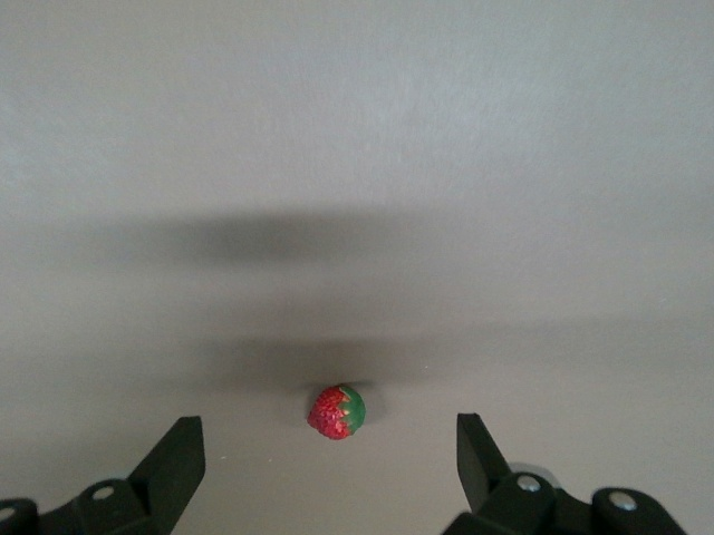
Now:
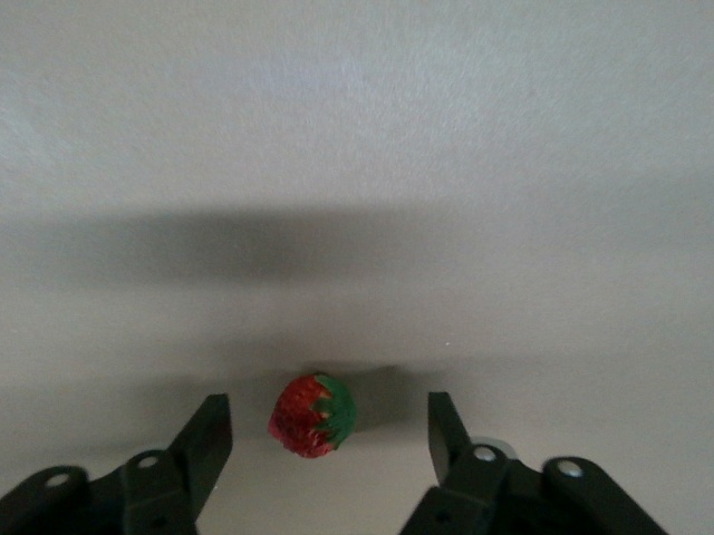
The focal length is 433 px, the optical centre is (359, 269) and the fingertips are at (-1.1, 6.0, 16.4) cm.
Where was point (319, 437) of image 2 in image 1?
[342, 426]
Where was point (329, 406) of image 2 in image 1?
[349, 406]
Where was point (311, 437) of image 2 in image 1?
[337, 426]
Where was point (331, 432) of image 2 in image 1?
[350, 423]
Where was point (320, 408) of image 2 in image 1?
[343, 408]
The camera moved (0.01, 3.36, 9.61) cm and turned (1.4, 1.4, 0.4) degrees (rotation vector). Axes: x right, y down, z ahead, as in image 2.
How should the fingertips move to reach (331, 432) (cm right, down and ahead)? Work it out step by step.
Match in image 1: (350, 423)
Lens distortion: small
Corrected for the turn = (350, 423) rotated by (-1.4, -1.4, -0.4) degrees = (340, 435)
Disparity in x = 340 - 331 = 9 px, too small to triangulate
Estimated depth ≈ 15.8 cm
Right of the camera = (x - centre x) × depth / focal length = (331 - 359) × 15.8 / 433 = -1.0 cm
Down from the camera = (y - centre y) × depth / focal length = (432 - 269) × 15.8 / 433 = 5.9 cm
Offset = (right, down, depth) - fingertips = (-1.0, 5.9, 15.8) - (-1.1, 6.0, 16.4) = (0.1, -0.1, -0.6) cm
Between the fingers? yes
